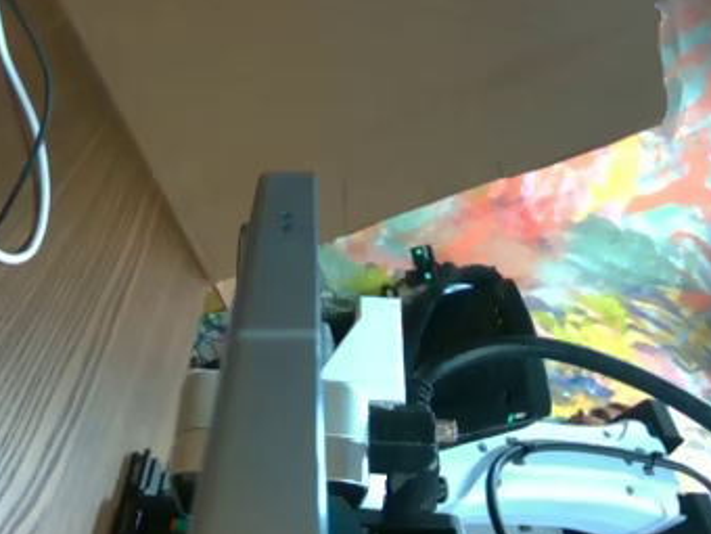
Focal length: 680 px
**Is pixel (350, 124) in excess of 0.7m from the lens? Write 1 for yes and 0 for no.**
1

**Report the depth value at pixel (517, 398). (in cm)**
approximately 25.8cm

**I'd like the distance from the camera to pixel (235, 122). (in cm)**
approximately 85.7cm

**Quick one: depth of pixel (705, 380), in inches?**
approximately 111.9in

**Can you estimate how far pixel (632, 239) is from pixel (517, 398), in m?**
approximately 2.474m

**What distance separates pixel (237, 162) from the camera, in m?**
approximately 0.885m

